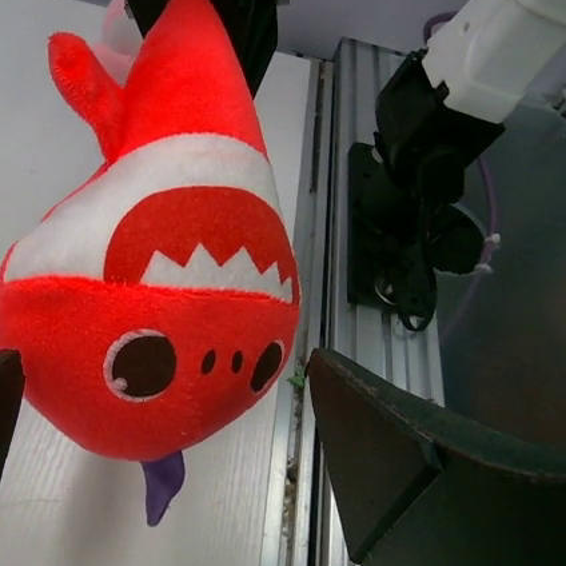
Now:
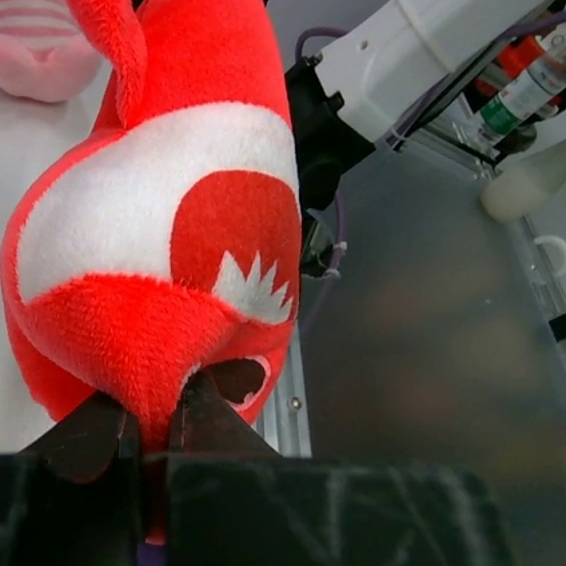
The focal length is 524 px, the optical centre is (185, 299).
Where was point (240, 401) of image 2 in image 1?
moved
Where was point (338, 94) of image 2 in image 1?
[443, 83]
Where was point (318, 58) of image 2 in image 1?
[424, 49]
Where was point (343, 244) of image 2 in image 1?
[496, 237]
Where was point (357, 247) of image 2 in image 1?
[515, 239]
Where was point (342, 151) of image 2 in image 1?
[460, 139]
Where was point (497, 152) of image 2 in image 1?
out of view
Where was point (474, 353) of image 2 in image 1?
out of view
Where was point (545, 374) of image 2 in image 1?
out of view
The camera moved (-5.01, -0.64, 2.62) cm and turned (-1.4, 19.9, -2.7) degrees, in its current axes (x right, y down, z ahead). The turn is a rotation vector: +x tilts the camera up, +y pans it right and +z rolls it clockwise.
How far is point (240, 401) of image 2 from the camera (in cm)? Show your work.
Match in image 1: it moved, so can't triangulate
Depth ≈ 12.2 cm
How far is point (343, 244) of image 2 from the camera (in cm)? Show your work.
Match in image 1: (496, 237)
Lens distortion: small
Without the rotation = (496, 237) rotated by (1.4, -19.9, 2.7) degrees = (288, 241)
Parallax in x = 288 − 343 = -55 px
Pixels from centre = 288 − 185 = 103 px
Depth = (focal length × move right − pixels from centre × move ahead) ÷ parallax = (524 × (-5.01) − 103 × 2.62) ÷ (-55) = (-2625.24 − 269.86) ÷ (-55) = -2895.1 ÷ (-55) = 52.6 cm
